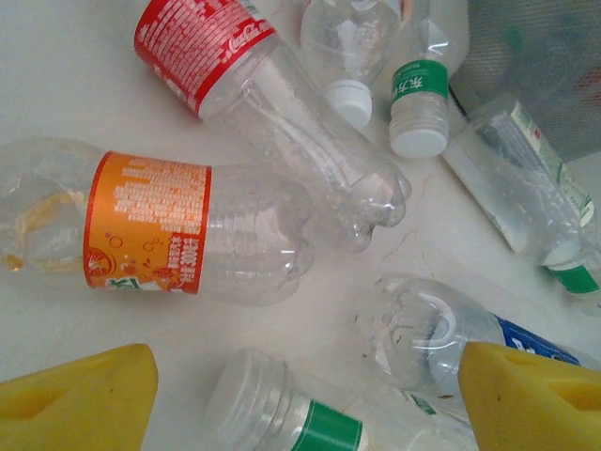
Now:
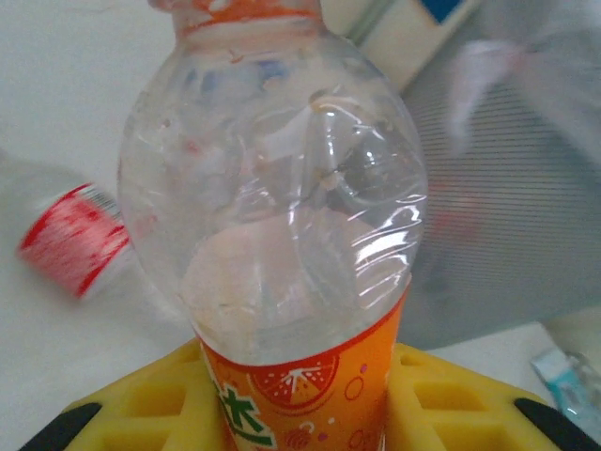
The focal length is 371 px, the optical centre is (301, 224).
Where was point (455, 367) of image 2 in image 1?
moved
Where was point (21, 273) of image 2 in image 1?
[132, 79]
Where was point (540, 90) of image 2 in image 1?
out of view
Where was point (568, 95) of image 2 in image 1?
out of view
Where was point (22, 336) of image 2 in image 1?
[135, 146]
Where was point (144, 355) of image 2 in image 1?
hidden
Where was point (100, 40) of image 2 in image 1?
out of view
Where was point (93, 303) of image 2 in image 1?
[206, 126]
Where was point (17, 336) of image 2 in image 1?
[131, 144]
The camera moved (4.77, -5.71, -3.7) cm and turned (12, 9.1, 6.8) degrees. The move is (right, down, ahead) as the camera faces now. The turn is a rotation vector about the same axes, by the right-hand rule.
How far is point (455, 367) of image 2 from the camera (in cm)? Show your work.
Match in image 1: it moved, so can't triangulate
Depth ≈ 7.3 cm
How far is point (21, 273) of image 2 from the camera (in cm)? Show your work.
Match in image 1: (132, 79)
Lens distortion: small
Without the rotation = (132, 79) rotated by (-12, -9.1, -6.8) degrees = (54, 179)
Shift in y = 179 - 273 = -94 px
Pixels from centre = 179 - 224 = -45 px
Depth = (focal length × move down - pixels from centre × move ahead) / shift = (371 × (-5.71) - (-45) × (-3.7)) / (-94) = (-2118.41 - 166.5) / (-94) = -2284.91 / (-94) = 24.3 cm
